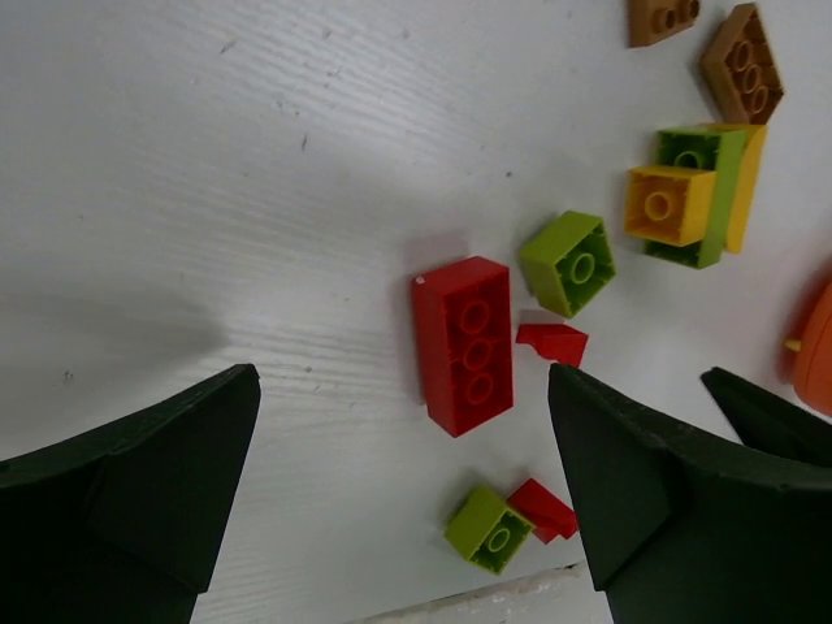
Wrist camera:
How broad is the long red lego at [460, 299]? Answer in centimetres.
3.6 centimetres.

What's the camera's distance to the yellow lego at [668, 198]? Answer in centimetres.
22.8 centimetres.

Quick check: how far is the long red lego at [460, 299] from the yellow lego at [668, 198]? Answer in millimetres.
117 millimetres.

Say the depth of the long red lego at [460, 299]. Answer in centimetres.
18.5 centimetres.

